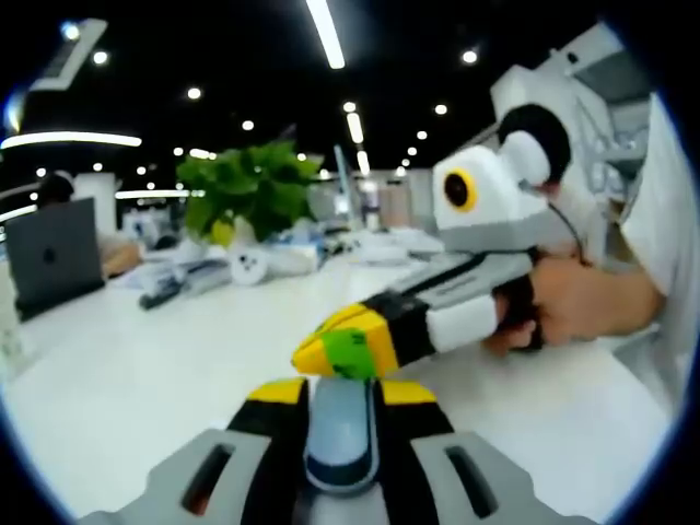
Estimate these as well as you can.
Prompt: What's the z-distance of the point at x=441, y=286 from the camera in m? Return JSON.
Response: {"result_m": 0.115}

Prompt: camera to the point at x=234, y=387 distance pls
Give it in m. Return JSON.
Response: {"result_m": 0.128}

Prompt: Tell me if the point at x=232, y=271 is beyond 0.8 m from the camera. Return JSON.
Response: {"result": false}

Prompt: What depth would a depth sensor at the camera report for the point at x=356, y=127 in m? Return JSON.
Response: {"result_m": 4.048}

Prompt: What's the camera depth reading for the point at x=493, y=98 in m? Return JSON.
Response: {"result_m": 1.940}

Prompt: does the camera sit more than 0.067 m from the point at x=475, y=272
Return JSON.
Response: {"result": true}

